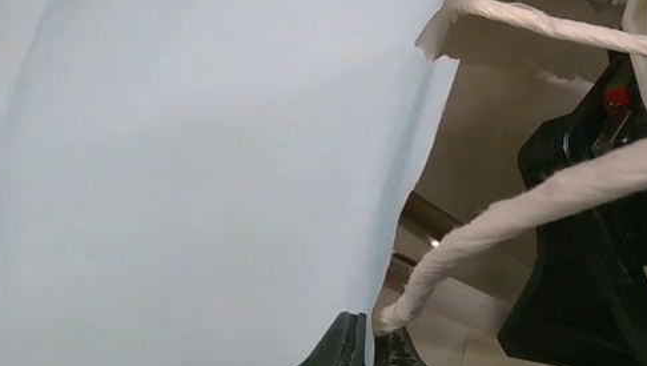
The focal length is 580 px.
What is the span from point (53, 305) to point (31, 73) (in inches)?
3.66

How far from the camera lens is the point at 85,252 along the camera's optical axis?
0.216 meters

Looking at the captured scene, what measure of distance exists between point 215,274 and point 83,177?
0.221 feet

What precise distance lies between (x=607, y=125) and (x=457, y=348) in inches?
5.92

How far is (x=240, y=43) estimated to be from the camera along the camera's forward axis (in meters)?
0.211

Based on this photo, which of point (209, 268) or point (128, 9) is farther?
point (128, 9)

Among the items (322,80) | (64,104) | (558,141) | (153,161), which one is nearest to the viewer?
(558,141)

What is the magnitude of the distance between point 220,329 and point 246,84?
8.3cm

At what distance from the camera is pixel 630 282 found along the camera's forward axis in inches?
6.27

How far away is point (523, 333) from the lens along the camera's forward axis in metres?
0.214

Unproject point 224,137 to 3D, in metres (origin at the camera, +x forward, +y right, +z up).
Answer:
(0.203, -0.033, 0.015)

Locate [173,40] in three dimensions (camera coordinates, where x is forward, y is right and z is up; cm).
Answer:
(22.3, -5.4, 5.2)

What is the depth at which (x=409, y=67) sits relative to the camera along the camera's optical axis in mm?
173

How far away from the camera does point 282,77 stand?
0.653 ft

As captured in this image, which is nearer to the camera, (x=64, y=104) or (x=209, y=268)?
(x=209, y=268)

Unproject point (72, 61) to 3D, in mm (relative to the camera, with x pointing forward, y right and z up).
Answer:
(239, -95, 46)

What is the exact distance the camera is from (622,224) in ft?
0.520

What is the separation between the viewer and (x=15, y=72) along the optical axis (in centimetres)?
24.8

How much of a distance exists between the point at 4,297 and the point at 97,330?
4.3 centimetres

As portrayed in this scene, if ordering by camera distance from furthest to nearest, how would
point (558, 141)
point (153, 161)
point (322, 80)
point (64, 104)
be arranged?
1. point (64, 104)
2. point (153, 161)
3. point (322, 80)
4. point (558, 141)

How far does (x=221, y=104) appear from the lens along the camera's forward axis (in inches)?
8.14

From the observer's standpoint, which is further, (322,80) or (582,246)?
(322,80)
